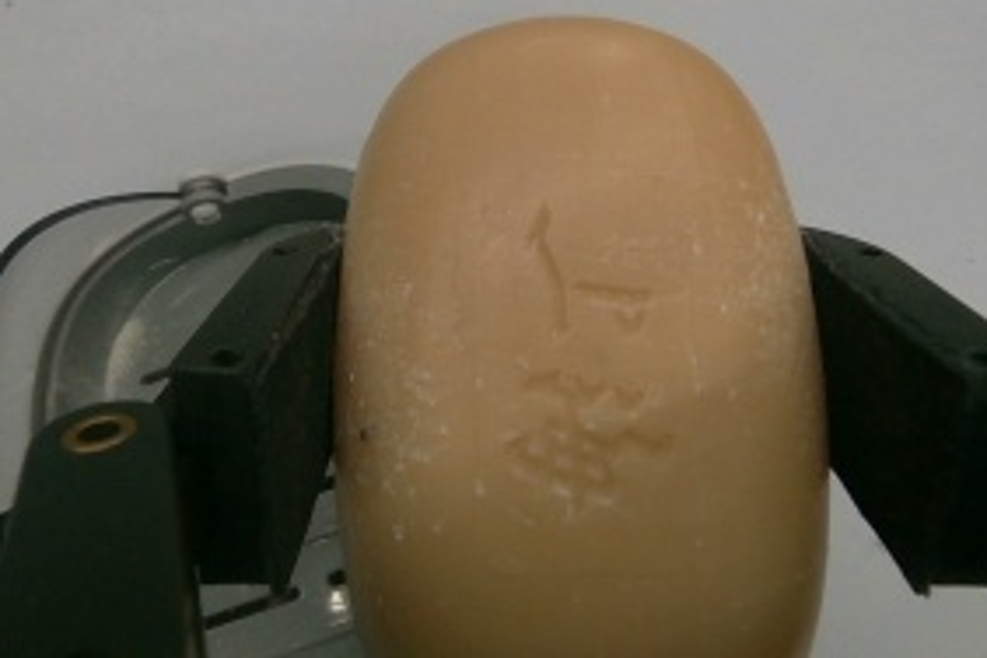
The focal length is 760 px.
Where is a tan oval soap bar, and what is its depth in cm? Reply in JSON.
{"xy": [582, 418], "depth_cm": 6.9}
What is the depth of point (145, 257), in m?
0.158
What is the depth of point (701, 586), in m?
0.068
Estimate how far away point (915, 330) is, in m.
0.072
